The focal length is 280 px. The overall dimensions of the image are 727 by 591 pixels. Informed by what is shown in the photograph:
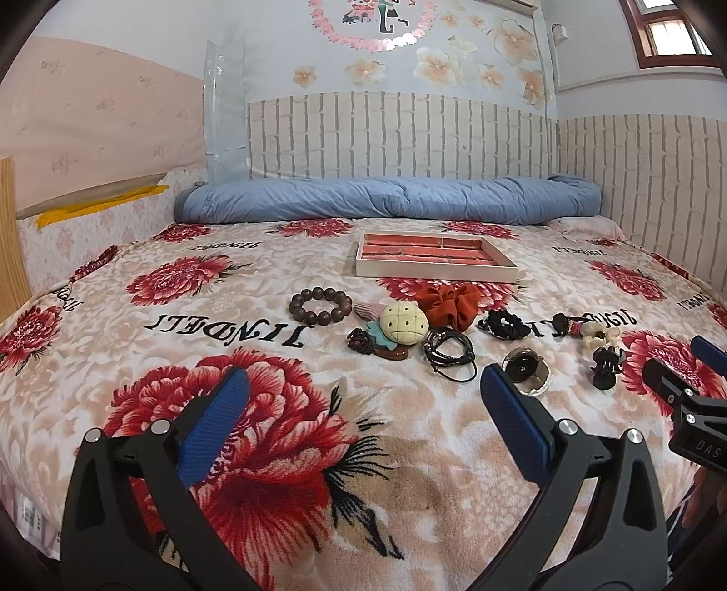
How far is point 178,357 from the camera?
28.7 cm

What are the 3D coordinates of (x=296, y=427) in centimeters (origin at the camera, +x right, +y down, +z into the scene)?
(-5.6, 11.4, 20.9)

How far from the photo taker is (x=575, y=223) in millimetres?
920

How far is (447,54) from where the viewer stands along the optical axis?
3.571 ft

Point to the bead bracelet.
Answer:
(321, 308)

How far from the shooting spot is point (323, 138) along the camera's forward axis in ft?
4.305

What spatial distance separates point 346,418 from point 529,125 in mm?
1778

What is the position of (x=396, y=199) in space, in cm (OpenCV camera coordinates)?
(12.7, -34.4, 103.6)

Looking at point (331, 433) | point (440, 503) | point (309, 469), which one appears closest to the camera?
point (440, 503)

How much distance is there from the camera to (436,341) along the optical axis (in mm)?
332

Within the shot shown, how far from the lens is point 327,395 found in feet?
0.840

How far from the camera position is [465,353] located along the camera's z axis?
313 mm

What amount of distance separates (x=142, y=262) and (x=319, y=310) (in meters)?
0.625

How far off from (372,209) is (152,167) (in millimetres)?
946

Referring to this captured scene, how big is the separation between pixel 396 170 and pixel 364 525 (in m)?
1.489

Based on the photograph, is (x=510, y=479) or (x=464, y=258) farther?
(x=464, y=258)

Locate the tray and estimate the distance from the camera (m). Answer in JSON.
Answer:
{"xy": [432, 272], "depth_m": 0.515}

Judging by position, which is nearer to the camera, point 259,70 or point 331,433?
point 331,433

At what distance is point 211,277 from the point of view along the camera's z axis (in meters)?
0.525
